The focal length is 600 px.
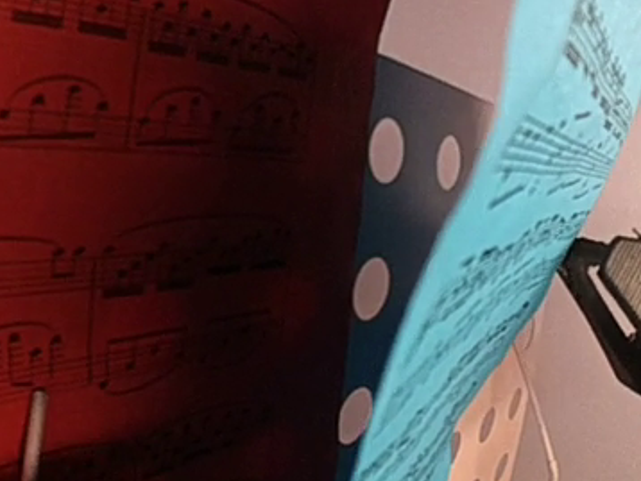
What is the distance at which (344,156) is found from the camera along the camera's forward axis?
15.4 cm

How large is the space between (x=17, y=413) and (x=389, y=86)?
133 mm

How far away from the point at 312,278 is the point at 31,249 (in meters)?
0.077

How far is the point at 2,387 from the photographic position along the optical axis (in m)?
0.094

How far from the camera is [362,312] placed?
0.182 m

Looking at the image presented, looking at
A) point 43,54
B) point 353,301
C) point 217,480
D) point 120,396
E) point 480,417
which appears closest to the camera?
point 43,54

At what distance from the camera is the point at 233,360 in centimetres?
13.9

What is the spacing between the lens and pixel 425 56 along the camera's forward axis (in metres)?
0.751

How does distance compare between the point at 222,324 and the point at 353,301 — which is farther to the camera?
the point at 353,301

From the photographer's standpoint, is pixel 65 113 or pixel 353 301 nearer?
pixel 65 113

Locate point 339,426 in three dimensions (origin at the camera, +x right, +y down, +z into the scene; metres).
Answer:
(0.006, 0.057, 0.179)

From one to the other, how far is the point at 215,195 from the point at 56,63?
4.5 cm

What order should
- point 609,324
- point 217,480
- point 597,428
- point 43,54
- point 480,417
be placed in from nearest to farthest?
point 43,54
point 217,480
point 609,324
point 480,417
point 597,428

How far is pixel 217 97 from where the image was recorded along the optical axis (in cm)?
11.8

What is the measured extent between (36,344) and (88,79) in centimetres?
4.7

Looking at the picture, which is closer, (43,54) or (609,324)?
(43,54)

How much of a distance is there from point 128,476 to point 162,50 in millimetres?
88

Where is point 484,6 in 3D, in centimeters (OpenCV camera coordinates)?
(20.7, -29.5, 70.2)

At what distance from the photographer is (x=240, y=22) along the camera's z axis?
4.65 inches

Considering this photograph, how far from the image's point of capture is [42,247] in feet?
0.314

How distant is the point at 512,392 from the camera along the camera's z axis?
1.052 feet

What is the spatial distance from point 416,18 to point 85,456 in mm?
749

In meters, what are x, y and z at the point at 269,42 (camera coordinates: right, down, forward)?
(-0.011, -0.043, 0.126)
